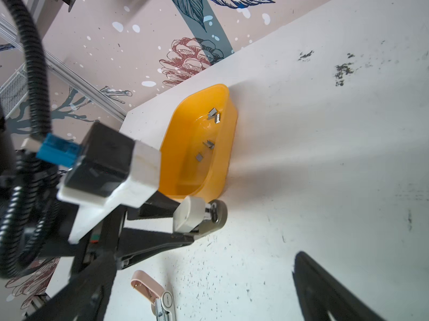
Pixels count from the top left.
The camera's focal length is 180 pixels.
- Euclidean distance the tray at (221, 156) to point (270, 54) (cm): 28.8
- depth to point (153, 294) (cm): 28.9
- the tray at (221, 156) distance from viewpoint (cm): 32.3
- range point (55, 277) to point (84, 15) (cm): 78.5
- depth at point (82, 231) (cm): 12.7
- point (413, 17) depth value (cm): 28.8
- point (55, 277) distance to camera (cm): 54.6
- spatial distance point (150, 72) to point (413, 17) (cm): 68.0
